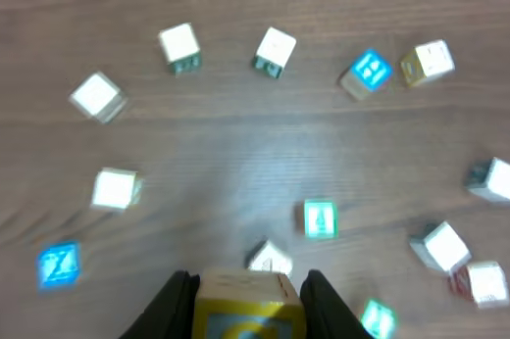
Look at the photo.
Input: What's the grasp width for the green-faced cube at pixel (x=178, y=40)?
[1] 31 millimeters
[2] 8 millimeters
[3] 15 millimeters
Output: [1] 31 millimeters
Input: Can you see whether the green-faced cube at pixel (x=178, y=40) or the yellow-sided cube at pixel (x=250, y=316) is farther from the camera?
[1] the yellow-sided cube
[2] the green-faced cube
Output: [2] the green-faced cube
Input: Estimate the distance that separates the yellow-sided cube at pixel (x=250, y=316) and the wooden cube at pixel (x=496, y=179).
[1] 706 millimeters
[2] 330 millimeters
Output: [2] 330 millimeters
